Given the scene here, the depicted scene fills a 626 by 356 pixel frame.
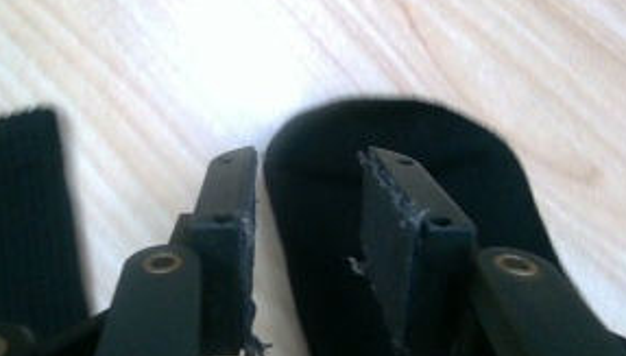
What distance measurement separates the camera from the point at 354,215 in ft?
0.478

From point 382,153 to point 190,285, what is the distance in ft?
0.169

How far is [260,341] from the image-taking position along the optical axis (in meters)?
0.138

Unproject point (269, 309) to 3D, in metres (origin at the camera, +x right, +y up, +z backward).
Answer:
(-0.013, -0.039, -0.142)

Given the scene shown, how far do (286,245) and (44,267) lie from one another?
0.071 m

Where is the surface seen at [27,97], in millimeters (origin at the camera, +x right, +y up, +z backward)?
(-94, 27, -147)

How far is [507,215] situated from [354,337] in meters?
0.066

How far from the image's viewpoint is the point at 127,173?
0.146m

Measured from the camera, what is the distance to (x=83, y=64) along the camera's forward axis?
0.154 meters

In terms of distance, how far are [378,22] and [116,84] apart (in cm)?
9.7

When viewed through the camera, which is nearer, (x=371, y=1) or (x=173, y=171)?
(x=173, y=171)

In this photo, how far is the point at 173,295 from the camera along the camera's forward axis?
62 millimetres

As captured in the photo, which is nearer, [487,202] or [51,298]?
[51,298]

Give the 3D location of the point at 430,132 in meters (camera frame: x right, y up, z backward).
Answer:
(0.039, 0.016, -0.166)

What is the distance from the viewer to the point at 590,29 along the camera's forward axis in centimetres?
19.4

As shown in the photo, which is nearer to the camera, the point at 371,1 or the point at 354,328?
the point at 354,328

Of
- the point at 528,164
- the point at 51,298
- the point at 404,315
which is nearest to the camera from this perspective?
the point at 404,315

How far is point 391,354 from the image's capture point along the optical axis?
12.8 cm

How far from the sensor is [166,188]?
5.78 inches

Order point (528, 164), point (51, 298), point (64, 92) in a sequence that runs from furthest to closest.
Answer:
point (528, 164) → point (64, 92) → point (51, 298)

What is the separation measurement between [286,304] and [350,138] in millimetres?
57

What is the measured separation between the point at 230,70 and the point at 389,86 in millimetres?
57

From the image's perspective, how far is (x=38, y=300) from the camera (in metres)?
0.128
